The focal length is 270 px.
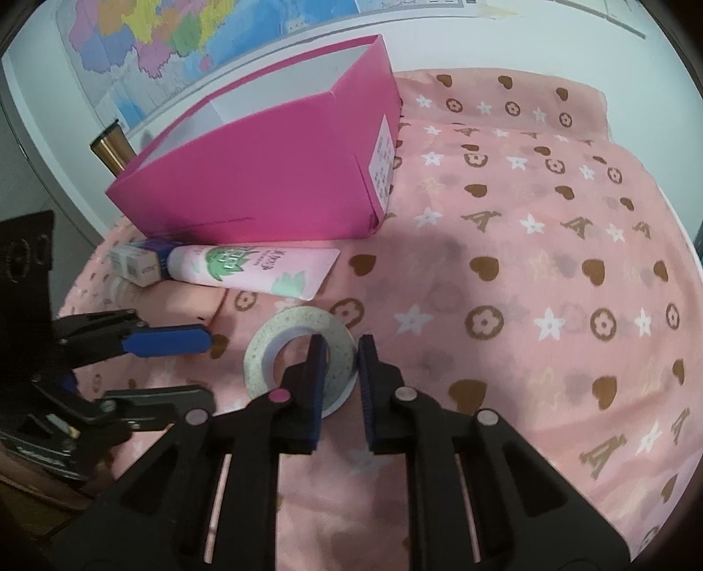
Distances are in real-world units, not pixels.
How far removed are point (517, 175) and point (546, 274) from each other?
100mm

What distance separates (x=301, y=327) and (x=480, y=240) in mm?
122

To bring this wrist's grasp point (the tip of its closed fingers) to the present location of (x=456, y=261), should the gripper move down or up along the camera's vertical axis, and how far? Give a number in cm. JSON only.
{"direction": "up", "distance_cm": 4.5}

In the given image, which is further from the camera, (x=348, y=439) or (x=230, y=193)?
(x=230, y=193)

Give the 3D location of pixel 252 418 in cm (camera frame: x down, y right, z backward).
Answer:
(4.1, -2.5, -6.7)

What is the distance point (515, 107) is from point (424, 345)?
0.320m

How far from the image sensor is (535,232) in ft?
0.478

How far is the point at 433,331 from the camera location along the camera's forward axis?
0.133 metres

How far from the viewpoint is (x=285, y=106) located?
11.3cm

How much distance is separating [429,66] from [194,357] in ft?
1.329

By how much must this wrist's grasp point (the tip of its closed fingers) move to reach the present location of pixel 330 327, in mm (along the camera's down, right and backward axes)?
(-12, -6, 0)

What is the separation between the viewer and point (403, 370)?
4.94 inches

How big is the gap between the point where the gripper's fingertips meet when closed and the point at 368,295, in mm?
42

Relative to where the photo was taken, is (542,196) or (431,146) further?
(431,146)

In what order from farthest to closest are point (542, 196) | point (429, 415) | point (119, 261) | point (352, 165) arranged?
1. point (119, 261)
2. point (542, 196)
3. point (352, 165)
4. point (429, 415)

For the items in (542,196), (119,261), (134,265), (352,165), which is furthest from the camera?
(119,261)

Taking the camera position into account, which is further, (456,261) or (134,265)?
(134,265)

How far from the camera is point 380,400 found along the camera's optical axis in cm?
7.8

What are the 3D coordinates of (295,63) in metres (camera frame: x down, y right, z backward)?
(-0.281, -0.060, -0.274)

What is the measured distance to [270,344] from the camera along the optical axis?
0.134 metres

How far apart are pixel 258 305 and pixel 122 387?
0.161 metres

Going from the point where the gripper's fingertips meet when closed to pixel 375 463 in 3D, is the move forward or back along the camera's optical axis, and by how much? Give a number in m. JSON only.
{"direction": "back", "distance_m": 0.028}

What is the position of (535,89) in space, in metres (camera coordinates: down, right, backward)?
(-0.226, 0.237, -0.204)

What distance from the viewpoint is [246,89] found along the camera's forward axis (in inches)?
12.44

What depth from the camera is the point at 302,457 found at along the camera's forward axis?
0.364ft

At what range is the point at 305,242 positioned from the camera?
0.674ft

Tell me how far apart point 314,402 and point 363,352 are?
1.28 inches
